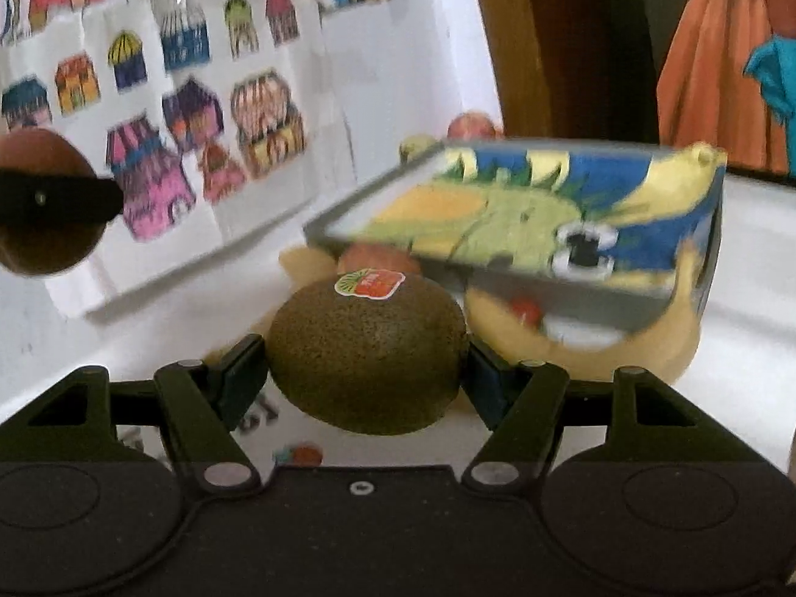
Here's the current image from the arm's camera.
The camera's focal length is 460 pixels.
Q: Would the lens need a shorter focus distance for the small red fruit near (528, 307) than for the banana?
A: No.
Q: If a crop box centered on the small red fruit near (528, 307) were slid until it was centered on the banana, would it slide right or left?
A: Right.
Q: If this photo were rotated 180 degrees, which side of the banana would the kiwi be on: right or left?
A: Right.
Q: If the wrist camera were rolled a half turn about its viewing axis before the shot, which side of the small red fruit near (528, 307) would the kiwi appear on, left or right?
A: Right.
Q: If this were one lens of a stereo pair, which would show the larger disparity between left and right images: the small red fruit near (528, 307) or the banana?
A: The banana.
